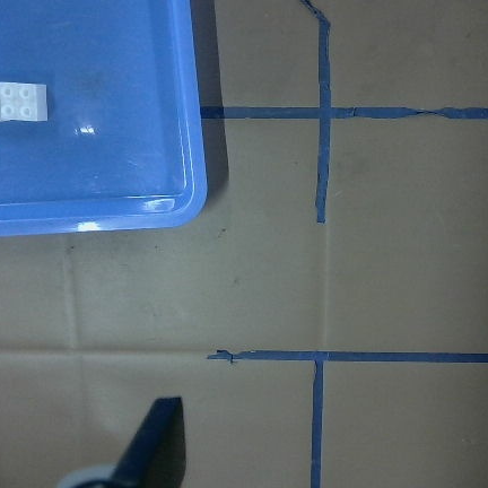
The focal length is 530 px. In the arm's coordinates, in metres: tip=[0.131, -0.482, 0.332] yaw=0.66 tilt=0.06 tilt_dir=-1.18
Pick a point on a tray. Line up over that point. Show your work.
Tray: at (107, 173)
Where the gripper would land: (320, 219)
Error right in the picture ~ -0.196 m
Error up in the picture ~ 0.047 m
Picture right, in the arm's axes = (cos(yaw), sin(yaw)) = (cos(0.66), sin(0.66)) = (0.790, 0.613)
Picture up, in the arm's axes = (-sin(yaw), cos(yaw)) = (-0.613, 0.790)
Move = error right * picture right + error up * picture up = -0.196 * (0.790, 0.613) + 0.047 * (-0.613, 0.790) = (-0.184, -0.083) m
Goal = tip + move = (0.131, -0.482) + (-0.184, -0.083) = (-0.053, -0.565) m
Length of the move = sqrt((-0.184)**2 + (-0.083)**2) = 0.202 m
Lined up before the move (within 0.02 m)? 0.202 >= 0.02, so no
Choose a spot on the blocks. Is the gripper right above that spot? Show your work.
Blocks: at (3, 102)
Where the gripper would land: (320, 219)
Error right in the picture ~ -0.273 m
Error up in the picture ~ 0.113 m
Picture right, in the arm's axes = (cos(yaw), sin(yaw)) = (cos(0.66), sin(0.66)) = (0.790, 0.613)
Picture up, in the arm's axes = (-sin(yaw), cos(yaw)) = (-0.613, 0.790)
Move = error right * picture right + error up * picture up = -0.273 * (0.790, 0.613) + 0.113 * (-0.613, 0.790) = (-0.285, -0.078) m
Goal = tip + move = (0.131, -0.482) + (-0.285, -0.078) = (-0.154, -0.560) m
Length of the move = sqrt((-0.285)**2 + (-0.078)**2) = 0.295 m
Lined up (within 0.02 m)? 0.295 >= 0.02, so no
